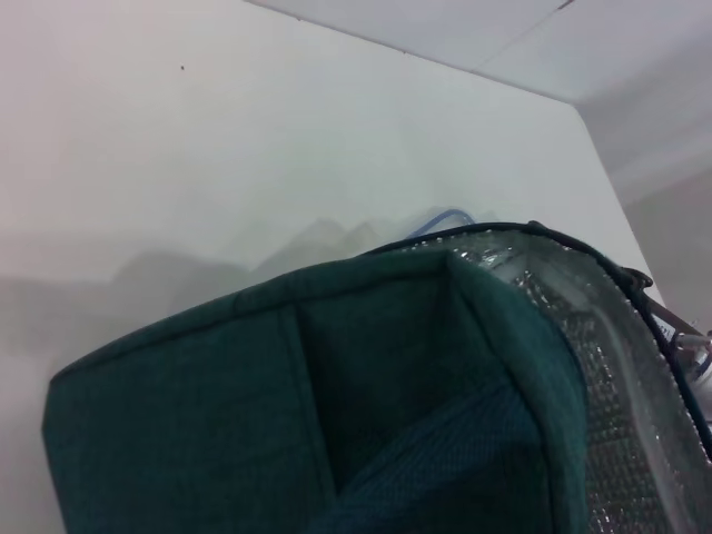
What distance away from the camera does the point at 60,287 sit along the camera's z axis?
30.6 centimetres

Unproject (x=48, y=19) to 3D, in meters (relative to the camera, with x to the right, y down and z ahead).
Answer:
(-0.156, -0.131, 0.357)

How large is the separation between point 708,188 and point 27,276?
1569mm

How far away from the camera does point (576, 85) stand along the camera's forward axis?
0.805 m

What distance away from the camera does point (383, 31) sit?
563 millimetres

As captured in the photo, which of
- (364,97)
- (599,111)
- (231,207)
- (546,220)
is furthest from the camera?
(599,111)

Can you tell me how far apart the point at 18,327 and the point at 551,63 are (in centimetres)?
61.5

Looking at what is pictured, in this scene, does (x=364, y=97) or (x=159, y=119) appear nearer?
(x=159, y=119)

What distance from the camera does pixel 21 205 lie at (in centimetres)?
30.8

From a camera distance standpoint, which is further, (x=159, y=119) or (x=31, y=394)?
(x=159, y=119)

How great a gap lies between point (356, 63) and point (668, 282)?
4.350 ft

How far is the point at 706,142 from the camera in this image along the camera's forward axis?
50.42 inches

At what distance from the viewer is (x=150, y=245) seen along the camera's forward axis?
348 millimetres

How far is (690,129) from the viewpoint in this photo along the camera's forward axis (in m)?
1.156

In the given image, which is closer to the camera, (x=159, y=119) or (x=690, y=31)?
(x=159, y=119)

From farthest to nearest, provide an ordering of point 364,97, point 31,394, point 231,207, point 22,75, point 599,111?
point 599,111, point 364,97, point 231,207, point 22,75, point 31,394

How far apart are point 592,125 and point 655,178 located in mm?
562

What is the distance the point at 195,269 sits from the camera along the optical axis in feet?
1.186

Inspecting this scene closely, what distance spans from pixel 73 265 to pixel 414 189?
0.971 feet

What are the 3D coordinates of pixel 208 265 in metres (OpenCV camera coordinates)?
(-0.076, -0.003, 0.369)

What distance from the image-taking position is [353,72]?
0.539 m

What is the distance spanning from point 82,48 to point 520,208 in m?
0.428

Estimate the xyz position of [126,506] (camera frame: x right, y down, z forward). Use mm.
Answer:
(-81, 87, 250)
